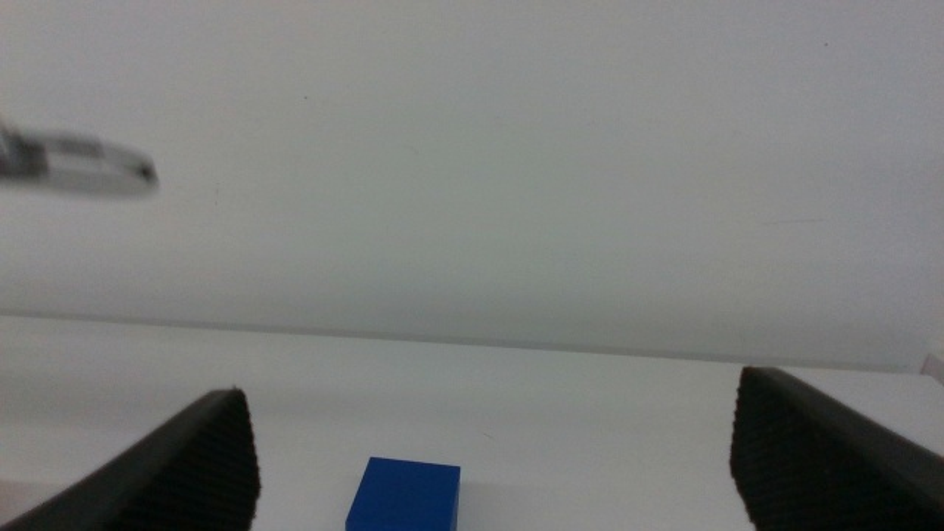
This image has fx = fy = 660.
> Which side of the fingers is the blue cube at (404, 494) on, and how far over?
left by 43 mm
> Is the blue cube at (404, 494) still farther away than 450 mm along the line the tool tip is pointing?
no
